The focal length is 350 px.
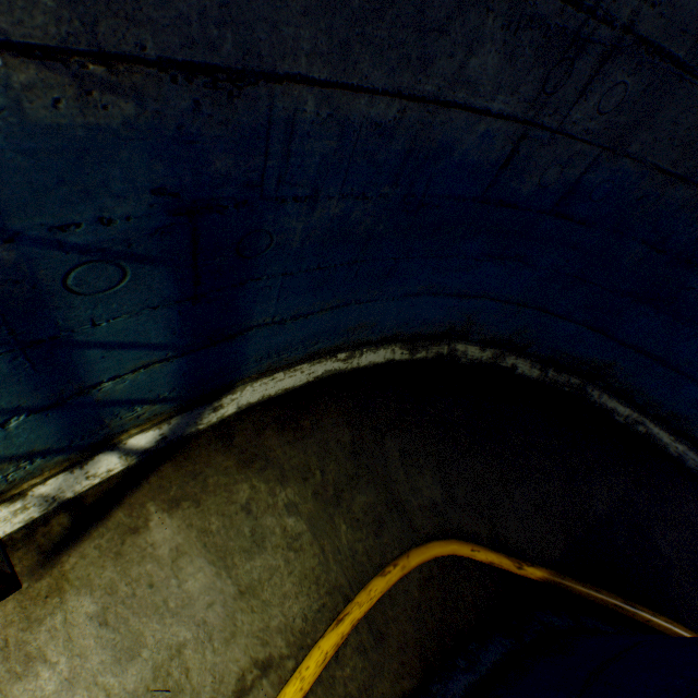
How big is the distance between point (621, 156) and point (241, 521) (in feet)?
8.19

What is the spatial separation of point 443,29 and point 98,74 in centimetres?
88

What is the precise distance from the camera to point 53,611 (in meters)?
1.31

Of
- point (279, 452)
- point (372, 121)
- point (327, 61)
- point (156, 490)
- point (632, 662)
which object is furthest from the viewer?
point (279, 452)

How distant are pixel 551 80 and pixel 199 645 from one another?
2.52 m

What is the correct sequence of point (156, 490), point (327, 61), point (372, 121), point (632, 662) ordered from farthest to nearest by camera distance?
point (156, 490)
point (632, 662)
point (372, 121)
point (327, 61)

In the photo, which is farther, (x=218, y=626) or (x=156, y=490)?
(x=156, y=490)

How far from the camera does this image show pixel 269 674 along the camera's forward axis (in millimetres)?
1387

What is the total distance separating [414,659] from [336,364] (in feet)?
5.02

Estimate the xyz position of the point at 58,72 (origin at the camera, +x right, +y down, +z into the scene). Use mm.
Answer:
(-501, -477, 602)

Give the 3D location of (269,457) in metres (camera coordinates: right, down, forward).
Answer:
(-0.43, 0.59, 1.89)

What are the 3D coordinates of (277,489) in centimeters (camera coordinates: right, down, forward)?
(-37, 73, 181)

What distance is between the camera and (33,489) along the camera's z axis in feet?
4.56

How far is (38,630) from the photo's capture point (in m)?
1.26

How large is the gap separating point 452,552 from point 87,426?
182cm

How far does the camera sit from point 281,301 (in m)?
1.56

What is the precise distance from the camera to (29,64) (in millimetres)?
574

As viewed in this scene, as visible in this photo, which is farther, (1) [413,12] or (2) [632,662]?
(2) [632,662]

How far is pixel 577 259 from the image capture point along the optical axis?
84.0 inches

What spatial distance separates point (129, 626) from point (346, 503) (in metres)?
1.01

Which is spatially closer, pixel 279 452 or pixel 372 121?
pixel 372 121

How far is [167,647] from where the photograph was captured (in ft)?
4.40

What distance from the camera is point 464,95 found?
1.18 m
